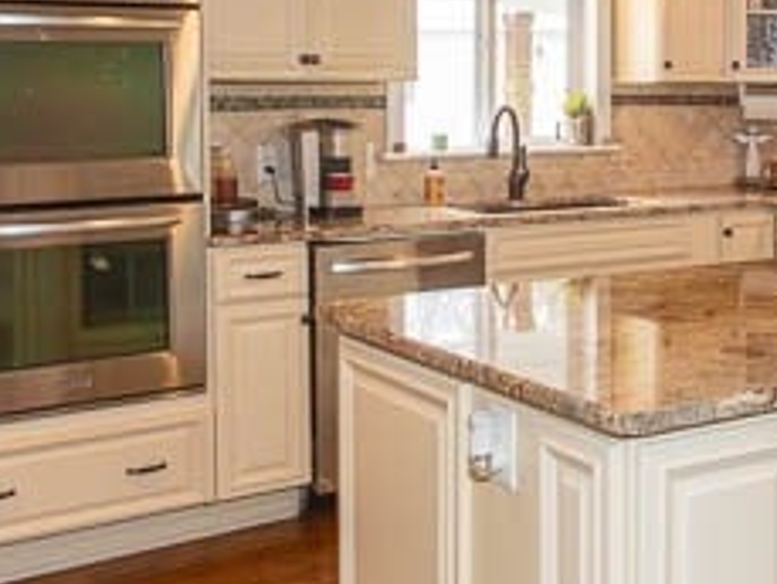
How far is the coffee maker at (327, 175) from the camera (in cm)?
451.6
